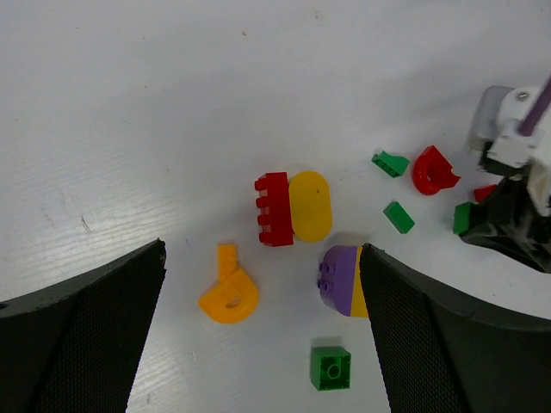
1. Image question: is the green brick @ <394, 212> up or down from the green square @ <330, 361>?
Up.
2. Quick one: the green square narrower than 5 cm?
Yep.
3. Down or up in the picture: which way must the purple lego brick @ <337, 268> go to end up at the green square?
Down.
